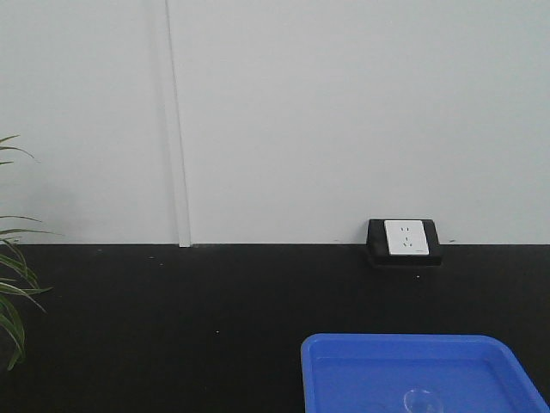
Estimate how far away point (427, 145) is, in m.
0.92
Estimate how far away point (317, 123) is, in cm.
89.6
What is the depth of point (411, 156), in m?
0.93
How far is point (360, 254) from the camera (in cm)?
98.5
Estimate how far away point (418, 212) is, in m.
0.99
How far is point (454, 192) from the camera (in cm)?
97.3
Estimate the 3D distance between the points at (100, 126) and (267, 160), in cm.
36.8
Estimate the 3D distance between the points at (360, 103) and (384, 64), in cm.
8.8
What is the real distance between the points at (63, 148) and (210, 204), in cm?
34.3
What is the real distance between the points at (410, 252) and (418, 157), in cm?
20.9
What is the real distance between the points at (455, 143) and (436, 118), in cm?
7.4
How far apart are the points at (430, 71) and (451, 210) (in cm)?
32.6
